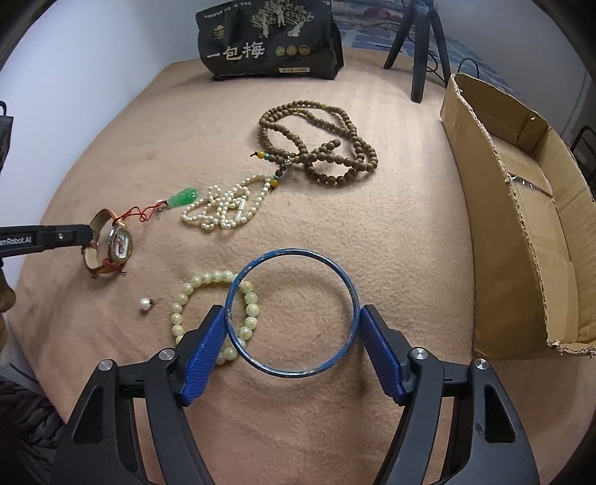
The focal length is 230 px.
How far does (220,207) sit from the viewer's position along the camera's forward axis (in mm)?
161

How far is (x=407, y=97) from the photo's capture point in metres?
0.23

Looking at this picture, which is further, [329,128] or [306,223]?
[329,128]

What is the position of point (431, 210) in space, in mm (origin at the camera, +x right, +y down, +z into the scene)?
(100, -27, 144)

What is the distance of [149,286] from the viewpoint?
147 millimetres

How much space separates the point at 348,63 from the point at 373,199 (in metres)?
0.32

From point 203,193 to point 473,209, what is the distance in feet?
0.70

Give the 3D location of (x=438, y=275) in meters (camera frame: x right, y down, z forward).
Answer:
(0.091, 0.017, 0.123)

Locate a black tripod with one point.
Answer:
[418,44]

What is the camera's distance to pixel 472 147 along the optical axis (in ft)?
0.38

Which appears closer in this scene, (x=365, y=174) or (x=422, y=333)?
(x=422, y=333)

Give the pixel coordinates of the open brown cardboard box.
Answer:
(522, 208)

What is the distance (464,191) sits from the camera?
0.14 metres

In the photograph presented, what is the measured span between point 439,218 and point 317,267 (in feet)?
0.32

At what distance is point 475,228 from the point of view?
0.12m

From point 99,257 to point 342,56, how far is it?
16.68 inches

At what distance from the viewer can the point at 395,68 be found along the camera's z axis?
0.28 m

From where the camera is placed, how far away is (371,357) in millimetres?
93

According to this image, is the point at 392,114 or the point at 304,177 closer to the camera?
the point at 304,177

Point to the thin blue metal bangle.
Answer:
(292,313)
